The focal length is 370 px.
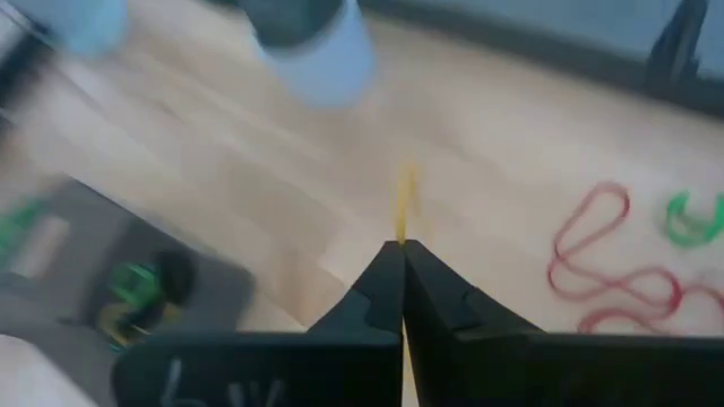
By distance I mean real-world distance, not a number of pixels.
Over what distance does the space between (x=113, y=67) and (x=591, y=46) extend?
539mm

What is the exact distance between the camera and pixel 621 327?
0.785 feet

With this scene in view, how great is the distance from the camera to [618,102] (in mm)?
282

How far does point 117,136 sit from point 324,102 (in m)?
0.264

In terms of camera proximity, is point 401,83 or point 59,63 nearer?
point 401,83

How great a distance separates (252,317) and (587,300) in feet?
0.848

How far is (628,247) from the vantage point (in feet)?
0.826

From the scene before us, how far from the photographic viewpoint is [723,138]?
25.5 cm

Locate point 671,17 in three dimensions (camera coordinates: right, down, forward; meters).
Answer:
(0.239, -0.142, 0.279)

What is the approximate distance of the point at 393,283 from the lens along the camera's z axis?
3.06 inches

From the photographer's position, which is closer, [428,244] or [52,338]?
[428,244]

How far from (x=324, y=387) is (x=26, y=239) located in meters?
0.402

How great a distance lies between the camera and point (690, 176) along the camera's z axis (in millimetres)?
253

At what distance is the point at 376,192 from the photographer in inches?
12.50

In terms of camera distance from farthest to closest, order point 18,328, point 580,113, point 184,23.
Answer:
point 184,23 → point 18,328 → point 580,113

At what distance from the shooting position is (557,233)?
267mm

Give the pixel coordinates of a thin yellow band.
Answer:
[403, 202]

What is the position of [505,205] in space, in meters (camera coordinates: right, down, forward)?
(0.112, 0.002, 0.284)
